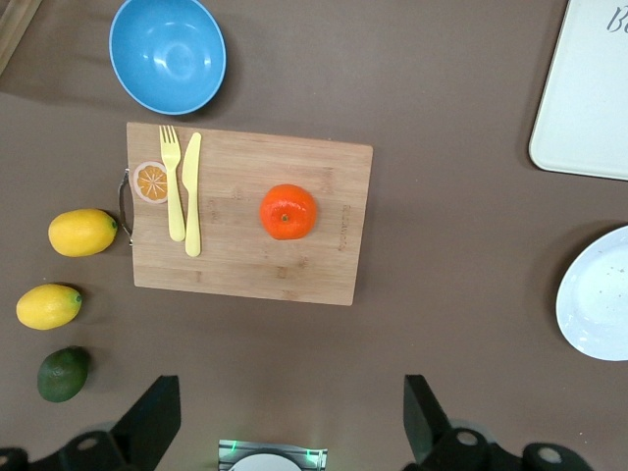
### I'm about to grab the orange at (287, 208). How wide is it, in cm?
The span of the orange at (287, 208) from edge to edge is 7.4 centimetres.

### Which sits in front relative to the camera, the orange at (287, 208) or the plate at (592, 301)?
Of the plate at (592, 301) and the orange at (287, 208), the one nearer the lens is the orange.

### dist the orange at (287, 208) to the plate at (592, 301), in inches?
The distance of the orange at (287, 208) from the plate at (592, 301) is about 19.5 inches.

